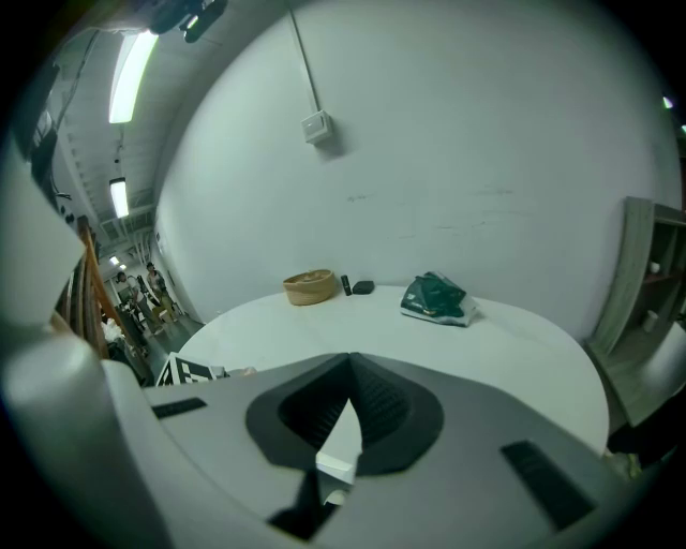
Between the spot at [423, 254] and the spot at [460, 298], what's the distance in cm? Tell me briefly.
The Euclidean distance from the spot at [423, 254] to the spot at [460, 298] measures 21.6 cm.
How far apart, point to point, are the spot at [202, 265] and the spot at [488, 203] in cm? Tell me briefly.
distance from the spot at [202, 265] to the spot at [488, 203] is roughly 199.4 cm
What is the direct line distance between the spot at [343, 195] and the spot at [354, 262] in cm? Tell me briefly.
The distance of the spot at [343, 195] from the spot at [354, 262] is about 24.2 cm.
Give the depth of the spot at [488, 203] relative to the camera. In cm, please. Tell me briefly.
The spot at [488, 203] is at a depth of 35.1 cm.
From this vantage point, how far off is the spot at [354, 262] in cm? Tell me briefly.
The spot at [354, 262] has a depth from the camera of 60.5 cm.
